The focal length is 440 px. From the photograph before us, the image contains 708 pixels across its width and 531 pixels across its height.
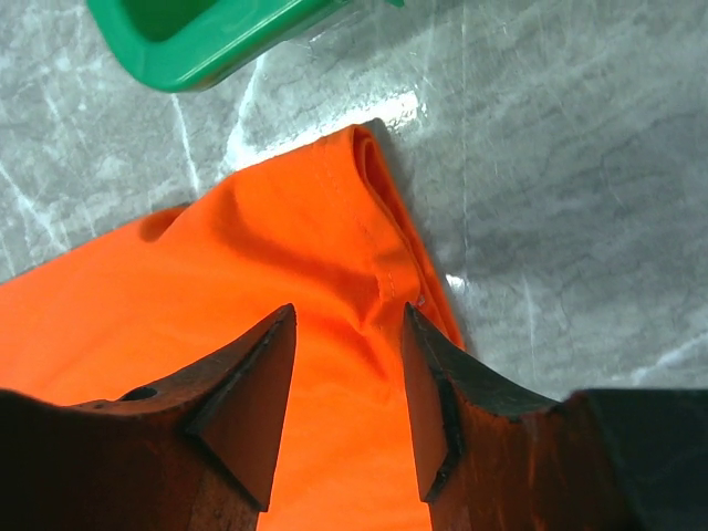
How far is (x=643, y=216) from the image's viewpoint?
0.136m

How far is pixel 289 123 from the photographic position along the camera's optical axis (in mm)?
168

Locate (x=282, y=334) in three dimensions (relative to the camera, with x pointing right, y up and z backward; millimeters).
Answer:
(-23, -21, -126)

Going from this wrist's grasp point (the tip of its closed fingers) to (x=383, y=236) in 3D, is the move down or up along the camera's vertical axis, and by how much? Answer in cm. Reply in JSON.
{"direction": "up", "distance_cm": 2.8}

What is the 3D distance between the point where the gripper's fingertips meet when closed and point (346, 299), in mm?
30

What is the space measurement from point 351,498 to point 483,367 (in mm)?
181

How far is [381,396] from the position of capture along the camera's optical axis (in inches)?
7.81

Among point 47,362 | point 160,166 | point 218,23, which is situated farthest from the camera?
point 47,362

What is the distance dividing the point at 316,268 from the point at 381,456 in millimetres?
106

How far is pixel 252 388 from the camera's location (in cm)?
9.4

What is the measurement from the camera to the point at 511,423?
4.3cm

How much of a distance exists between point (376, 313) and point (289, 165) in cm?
6.8

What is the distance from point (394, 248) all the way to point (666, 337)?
3.89 inches

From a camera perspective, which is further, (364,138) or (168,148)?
(168,148)

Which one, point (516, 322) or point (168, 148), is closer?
point (516, 322)

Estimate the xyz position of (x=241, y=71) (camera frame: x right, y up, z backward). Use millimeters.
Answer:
(-47, 74, -167)

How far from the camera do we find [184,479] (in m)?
0.062

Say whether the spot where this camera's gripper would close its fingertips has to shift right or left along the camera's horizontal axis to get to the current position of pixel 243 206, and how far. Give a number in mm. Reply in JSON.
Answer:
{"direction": "left", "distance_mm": 43}

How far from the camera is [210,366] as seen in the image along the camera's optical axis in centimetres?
9.3

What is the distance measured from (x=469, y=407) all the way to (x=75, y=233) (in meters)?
0.249

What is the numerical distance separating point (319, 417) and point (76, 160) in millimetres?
178

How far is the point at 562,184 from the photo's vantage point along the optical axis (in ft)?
0.464

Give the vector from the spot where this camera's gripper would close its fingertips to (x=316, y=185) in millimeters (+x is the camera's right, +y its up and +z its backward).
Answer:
(-12, 47, -11)

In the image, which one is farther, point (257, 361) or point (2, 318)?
point (2, 318)

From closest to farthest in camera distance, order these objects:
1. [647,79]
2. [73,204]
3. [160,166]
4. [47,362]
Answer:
[647,79], [160,166], [73,204], [47,362]

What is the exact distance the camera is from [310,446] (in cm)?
23.3

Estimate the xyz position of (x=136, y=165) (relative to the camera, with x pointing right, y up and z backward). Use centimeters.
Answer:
(-10.7, 4.6, -20.3)
